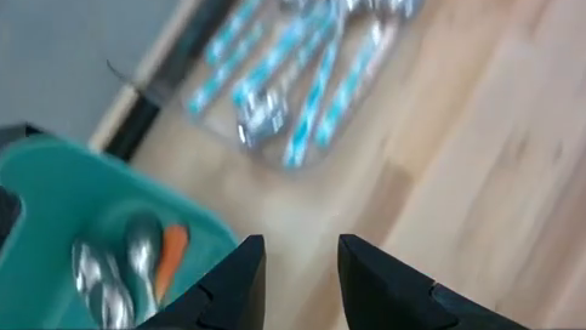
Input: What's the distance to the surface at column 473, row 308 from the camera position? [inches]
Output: 2.6 in
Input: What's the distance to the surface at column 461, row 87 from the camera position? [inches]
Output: 13.4 in
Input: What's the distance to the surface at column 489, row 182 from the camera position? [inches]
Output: 12.7 in
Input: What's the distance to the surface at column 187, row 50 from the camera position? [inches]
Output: 14.0 in
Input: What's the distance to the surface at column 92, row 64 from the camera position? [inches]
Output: 51.3 in
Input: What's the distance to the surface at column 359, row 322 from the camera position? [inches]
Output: 3.5 in
